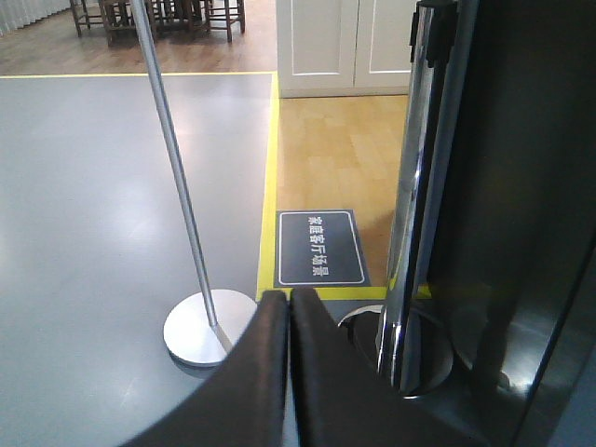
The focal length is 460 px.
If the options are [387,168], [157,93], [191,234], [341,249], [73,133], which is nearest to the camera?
[157,93]

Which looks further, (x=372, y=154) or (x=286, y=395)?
(x=372, y=154)

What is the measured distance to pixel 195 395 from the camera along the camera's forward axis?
0.232ft

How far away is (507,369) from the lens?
92.7cm

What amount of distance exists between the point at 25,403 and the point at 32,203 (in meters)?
1.034

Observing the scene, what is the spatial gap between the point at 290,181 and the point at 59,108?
5.735 feet

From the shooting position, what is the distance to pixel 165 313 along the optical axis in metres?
1.359

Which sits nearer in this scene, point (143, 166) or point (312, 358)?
point (312, 358)

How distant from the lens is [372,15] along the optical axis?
271.5 centimetres

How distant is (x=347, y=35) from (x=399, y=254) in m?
2.076

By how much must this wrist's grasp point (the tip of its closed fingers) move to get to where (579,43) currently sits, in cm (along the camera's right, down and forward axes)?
(41.2, -25.6, 52.9)

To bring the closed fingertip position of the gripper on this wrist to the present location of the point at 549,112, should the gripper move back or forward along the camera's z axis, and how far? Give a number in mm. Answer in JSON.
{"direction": "forward", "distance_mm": 613}

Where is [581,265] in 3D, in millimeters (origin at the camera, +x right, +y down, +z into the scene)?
(417, 89, 656)

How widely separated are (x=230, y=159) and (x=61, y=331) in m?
1.124

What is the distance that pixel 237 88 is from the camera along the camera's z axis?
307.6cm

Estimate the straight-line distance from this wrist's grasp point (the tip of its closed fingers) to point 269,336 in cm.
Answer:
3.1

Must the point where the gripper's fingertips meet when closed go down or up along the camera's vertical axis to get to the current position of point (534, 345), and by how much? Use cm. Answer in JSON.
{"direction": "down", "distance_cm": 22.0}

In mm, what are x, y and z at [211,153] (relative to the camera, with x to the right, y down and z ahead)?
(-372, -248, 2272)

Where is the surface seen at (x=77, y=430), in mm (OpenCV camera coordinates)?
(-479, 521, 1060)

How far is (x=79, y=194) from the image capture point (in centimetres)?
198.0

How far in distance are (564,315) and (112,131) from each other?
2370mm

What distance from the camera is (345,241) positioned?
1630 mm

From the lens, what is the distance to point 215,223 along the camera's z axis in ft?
5.766

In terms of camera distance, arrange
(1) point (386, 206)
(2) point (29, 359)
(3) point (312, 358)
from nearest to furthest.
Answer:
1. (3) point (312, 358)
2. (2) point (29, 359)
3. (1) point (386, 206)

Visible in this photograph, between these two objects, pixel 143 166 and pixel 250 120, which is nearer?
pixel 143 166

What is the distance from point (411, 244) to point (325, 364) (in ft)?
3.113

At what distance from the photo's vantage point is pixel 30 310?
1.397 meters
